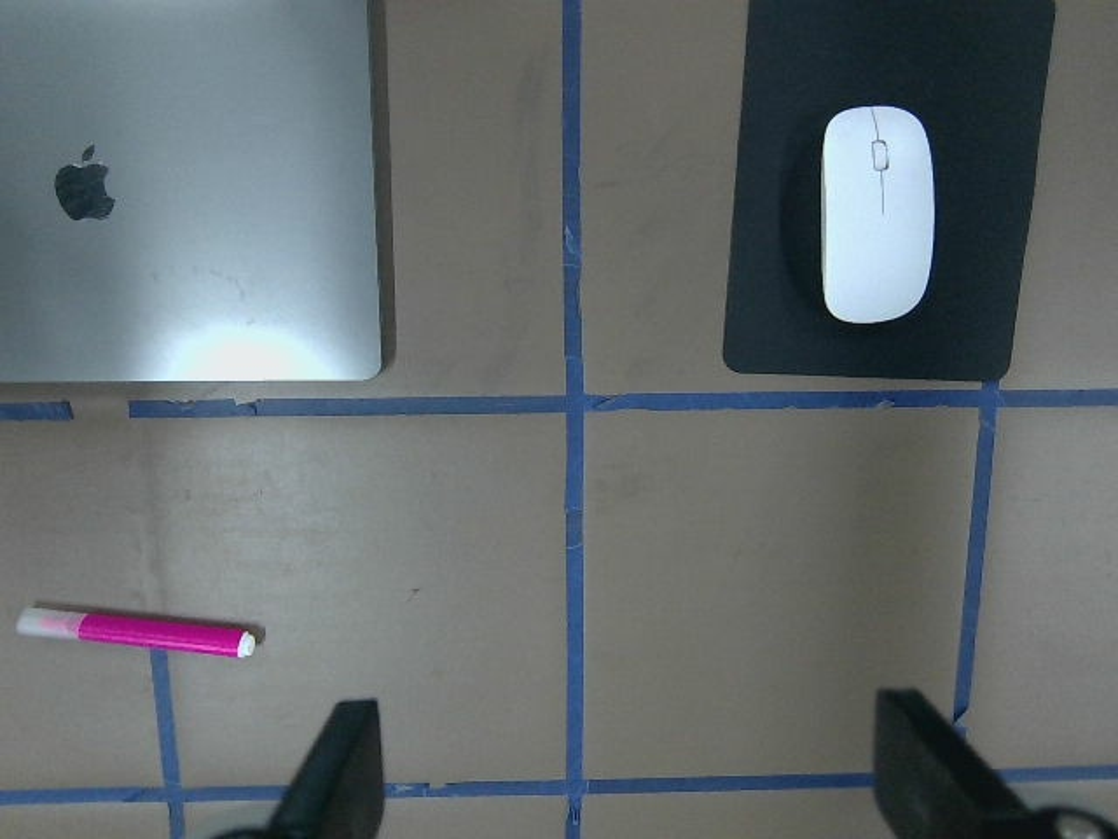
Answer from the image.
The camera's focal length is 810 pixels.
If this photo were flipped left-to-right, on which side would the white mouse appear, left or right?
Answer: Left.
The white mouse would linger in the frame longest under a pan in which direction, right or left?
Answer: Right.
